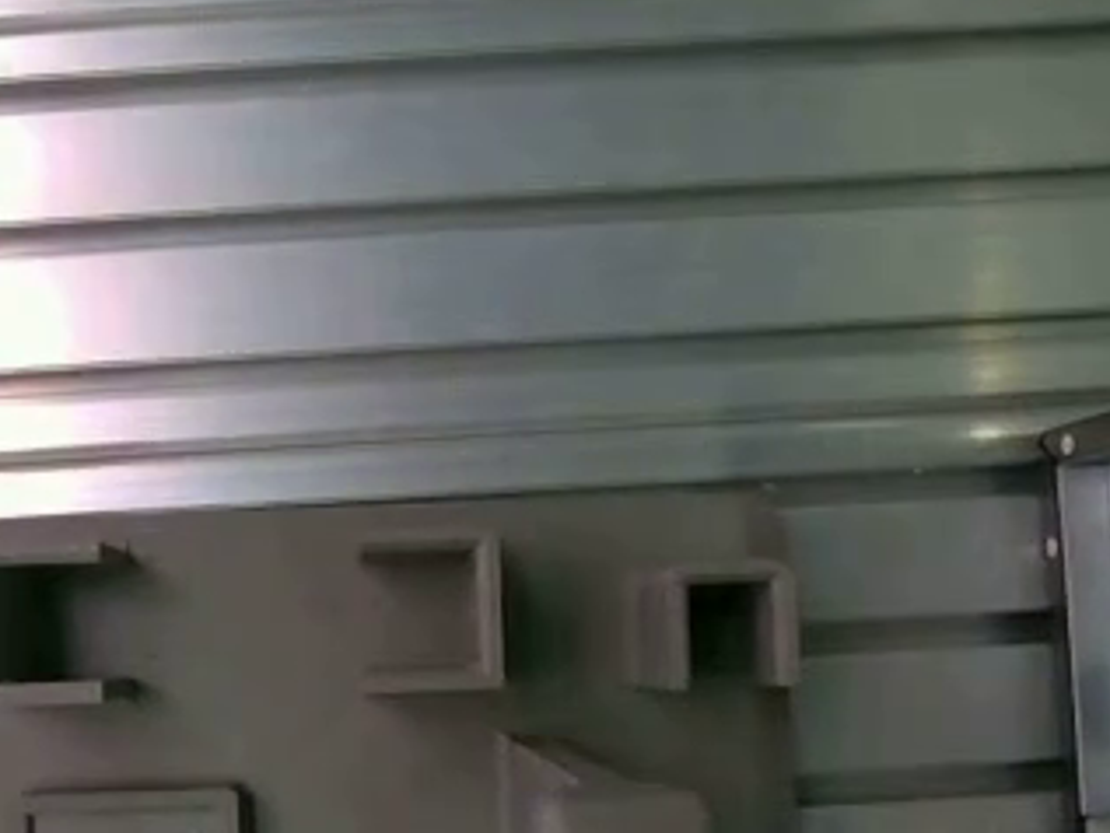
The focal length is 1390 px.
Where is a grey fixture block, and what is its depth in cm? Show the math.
Location: (691, 617)
Opposite edges: (630, 629), (795, 623)
Apparent size = √((795 − 630)² + (629 − 623)²) = 165 px
Actual size ≈ 4.0 cm
Depth = focal length × actual size ÷ apparent size = 1390 × 4.0 ÷ 165 = 33.7 cm
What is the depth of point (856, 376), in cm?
37.0
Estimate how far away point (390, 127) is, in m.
0.37
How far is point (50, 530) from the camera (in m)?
0.37
